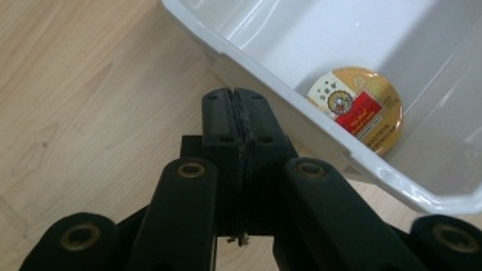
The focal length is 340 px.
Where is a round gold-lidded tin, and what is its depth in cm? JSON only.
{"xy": [353, 94], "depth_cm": 24.0}
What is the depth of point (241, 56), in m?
0.15
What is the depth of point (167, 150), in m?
0.28
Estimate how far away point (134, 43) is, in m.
0.30
